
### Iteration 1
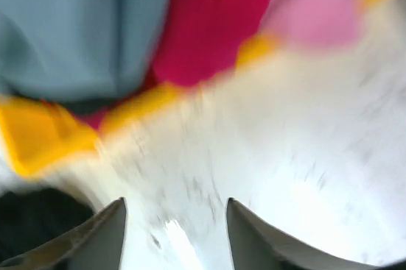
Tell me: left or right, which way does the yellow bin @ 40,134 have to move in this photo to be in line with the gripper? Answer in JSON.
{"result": "right"}

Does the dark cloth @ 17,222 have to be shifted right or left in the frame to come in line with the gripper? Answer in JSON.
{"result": "right"}

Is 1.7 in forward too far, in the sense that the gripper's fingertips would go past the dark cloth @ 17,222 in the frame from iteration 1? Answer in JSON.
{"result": false}


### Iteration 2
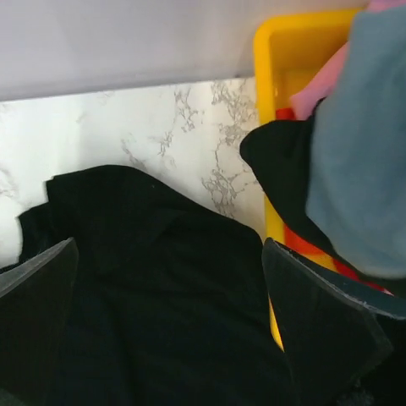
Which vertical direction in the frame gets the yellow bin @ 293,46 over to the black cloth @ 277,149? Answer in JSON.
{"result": "down"}

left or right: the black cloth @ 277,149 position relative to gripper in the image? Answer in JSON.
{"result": "right"}

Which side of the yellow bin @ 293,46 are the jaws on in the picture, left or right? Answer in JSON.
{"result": "left"}


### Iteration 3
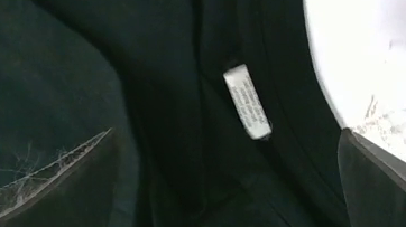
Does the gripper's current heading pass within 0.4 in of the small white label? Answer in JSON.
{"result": false}

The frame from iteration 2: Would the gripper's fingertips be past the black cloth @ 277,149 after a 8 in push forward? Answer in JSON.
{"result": true}

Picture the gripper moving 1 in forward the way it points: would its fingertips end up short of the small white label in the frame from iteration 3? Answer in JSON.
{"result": true}

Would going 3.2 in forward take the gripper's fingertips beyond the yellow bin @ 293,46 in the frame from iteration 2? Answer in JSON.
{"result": false}

